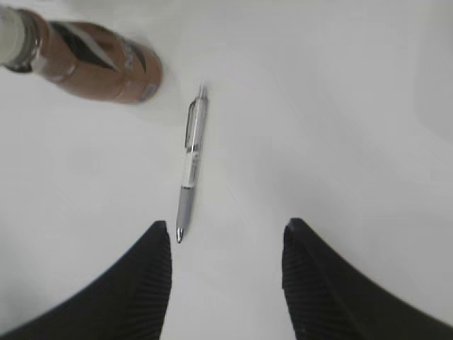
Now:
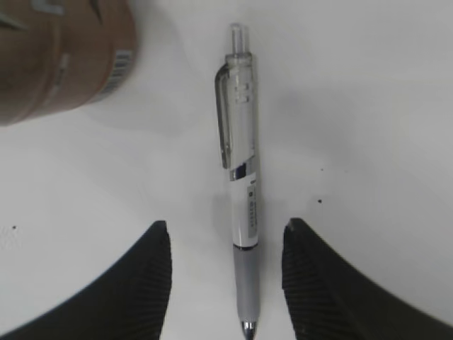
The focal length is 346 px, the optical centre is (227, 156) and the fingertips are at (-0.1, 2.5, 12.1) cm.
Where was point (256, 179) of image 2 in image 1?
[198, 156]
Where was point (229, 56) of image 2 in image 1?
[197, 97]
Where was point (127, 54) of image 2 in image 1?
[153, 86]
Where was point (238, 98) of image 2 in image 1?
[197, 116]
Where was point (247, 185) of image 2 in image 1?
[193, 156]
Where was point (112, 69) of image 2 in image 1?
[145, 91]
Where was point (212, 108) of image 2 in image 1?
[185, 119]
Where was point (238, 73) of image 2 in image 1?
[198, 105]
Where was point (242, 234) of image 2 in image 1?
[186, 180]
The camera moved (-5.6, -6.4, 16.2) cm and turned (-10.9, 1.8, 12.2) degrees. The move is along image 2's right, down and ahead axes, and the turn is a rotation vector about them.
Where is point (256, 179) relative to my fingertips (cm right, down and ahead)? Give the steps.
Match in image 1: (198, 156)
Lens distortion: small
Corrected for the turn = (198, 156) rotated by (10.9, -1.8, -12.2) degrees = (180, 97)
Parallax in y = 97 − 179 = -82 px
Pixels from centre = 97 − 156 = -59 px
Depth = (focal length × move down − pixels from centre × move ahead) / parallax = (346 × (-6.4) − (-59) × 16.2) / (-82) = (-2214.4 − (-955.8)) / (-82) = -1258.6 / (-82) = 15.3 cm
Right of the camera = (x − centre x) × depth / focal length = (256 − 227) × 15.3 / 346 = 1.3 cm
Down from the camera = (y − centre y) × depth / focal length = (179 − 156) × 15.3 / 346 = 1.0 cm
Offset = (right, down, depth) − fingertips = (1.3, 1.0, 15.3) − (-0.1, 2.5, 12.1) = (1.4, -1.5, 3.2) cm
Between the fingers? no
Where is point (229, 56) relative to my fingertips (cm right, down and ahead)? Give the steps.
Match in image 1: (197, 97)
Lens distortion: small
Corrected for the turn = (197, 97) rotated by (10.9, -1.8, -12.2) degrees = (165, 36)
Parallax in x = 165 − 229 = -64 px
Pixels from centre = 165 − 227 = -62 px
Depth = (focal length × move right − pixels from centre × move ahead) / parallax = (346 × (-5.6) − (-62) × 16.2) / (-64) = (-1937.6 − (-1004.4)) / (-64) = -933.2 / (-64) = 14.6 cm
Right of the camera = (x − centre x) × depth / focal length = (229 − 227) × 14.6 / 346 = 0.1 cm
Down from the camera = (y − centre y) × depth / focal length = (56 − 156) × 14.6 / 346 = -4.2 cm
Offset = (right, down, depth) − fingertips = (0.1, -4.2, 14.6) − (-0.1, 2.5, 12.1) = (0.2, -6.7, 2.5) cm
Between the fingers? no
